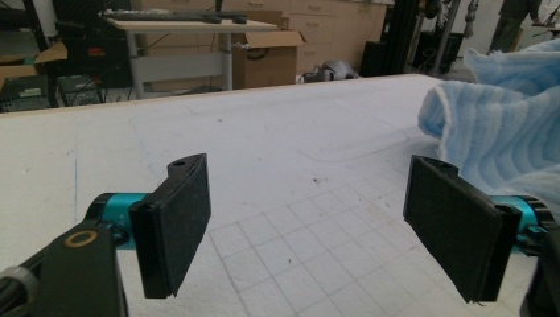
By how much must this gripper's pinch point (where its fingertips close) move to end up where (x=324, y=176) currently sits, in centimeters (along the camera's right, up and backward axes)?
(2.9, -0.8, -13.7)

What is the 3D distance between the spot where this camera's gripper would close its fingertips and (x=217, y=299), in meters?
0.081

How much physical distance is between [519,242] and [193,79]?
94.68 inches

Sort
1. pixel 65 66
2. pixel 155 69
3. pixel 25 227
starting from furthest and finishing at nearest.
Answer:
1. pixel 65 66
2. pixel 155 69
3. pixel 25 227

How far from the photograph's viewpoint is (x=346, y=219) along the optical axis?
7.98 inches

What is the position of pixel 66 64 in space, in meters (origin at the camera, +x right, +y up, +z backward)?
(-1.497, 0.664, -1.993)

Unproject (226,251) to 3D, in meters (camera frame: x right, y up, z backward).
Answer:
(-0.032, -0.055, -0.171)

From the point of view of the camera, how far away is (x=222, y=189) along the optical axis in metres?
0.225

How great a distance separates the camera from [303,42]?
2240 mm

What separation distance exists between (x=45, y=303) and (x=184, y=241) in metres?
0.035

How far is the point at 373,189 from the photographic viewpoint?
23.7 centimetres

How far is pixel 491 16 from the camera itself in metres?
3.239

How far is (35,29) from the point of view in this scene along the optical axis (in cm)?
185.6

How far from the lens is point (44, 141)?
27.1 centimetres

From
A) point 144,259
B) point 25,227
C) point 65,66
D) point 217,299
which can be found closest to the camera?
point 144,259

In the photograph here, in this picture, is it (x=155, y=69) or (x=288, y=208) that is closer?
(x=288, y=208)

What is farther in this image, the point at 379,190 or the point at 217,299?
the point at 379,190

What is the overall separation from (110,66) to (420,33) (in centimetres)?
299.2

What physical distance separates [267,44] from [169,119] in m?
2.002

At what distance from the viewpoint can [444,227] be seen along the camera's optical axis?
81 mm

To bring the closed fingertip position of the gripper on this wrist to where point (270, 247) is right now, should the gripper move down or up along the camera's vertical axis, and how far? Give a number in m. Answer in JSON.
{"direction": "down", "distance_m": 0.047}

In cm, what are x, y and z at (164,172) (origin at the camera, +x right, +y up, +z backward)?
(-9.7, -1.1, -24.0)

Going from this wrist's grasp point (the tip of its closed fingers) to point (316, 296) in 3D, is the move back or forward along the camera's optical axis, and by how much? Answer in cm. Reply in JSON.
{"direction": "forward", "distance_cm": 3.5}

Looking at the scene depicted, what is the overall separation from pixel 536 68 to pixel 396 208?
0.195m

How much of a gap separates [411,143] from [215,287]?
26.4 cm

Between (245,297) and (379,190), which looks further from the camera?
(379,190)

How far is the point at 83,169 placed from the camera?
235 mm
